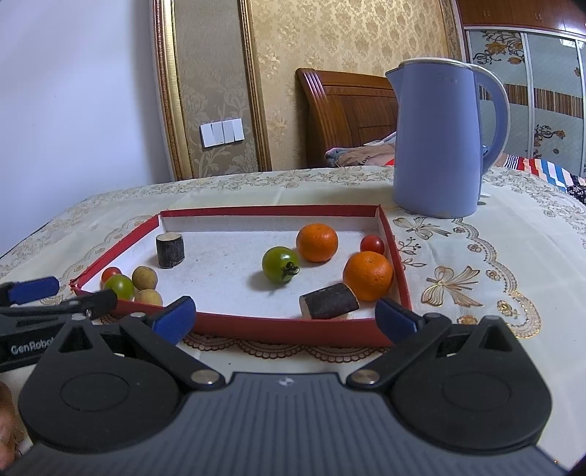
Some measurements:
> Does the camera see the surface at <449, 212> at a greater distance than the surface at <296, 313>?
yes
> Let me know whether the surface at <371, 23> is farther from the camera than 200 cm.
no
> Between the surface at <264, 156> and the surface at <70, 212>, what's the distance, in cm?
approx. 78.7 cm
